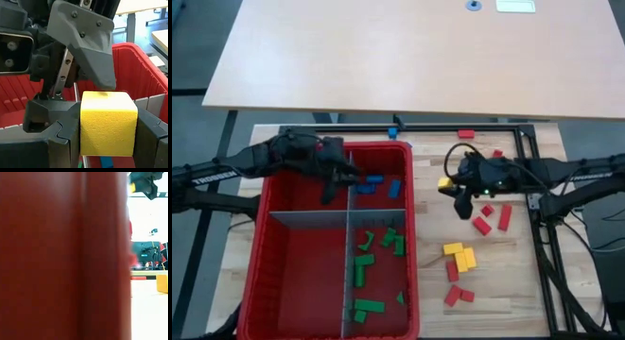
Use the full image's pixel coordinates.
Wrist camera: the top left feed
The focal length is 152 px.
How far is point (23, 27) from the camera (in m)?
0.155
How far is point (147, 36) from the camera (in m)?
2.890
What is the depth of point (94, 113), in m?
0.079
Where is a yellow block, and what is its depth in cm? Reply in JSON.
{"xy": [108, 122], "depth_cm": 7.9}
